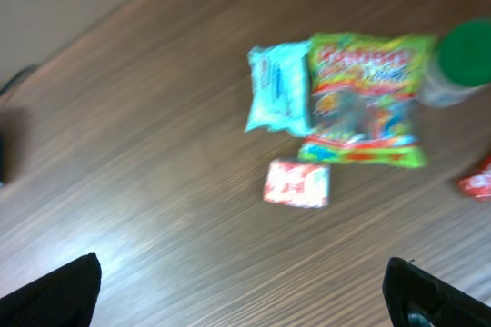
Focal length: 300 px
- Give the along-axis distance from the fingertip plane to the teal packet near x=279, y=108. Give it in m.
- 0.314 meters
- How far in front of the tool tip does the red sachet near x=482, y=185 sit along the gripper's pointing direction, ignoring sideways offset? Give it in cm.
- 23.1 centimeters
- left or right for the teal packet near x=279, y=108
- right
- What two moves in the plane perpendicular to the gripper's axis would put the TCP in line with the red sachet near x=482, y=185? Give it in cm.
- 28.1 centimeters right / 9.6 centimeters down
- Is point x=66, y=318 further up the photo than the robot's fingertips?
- no
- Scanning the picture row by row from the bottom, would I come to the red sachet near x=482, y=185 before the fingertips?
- no
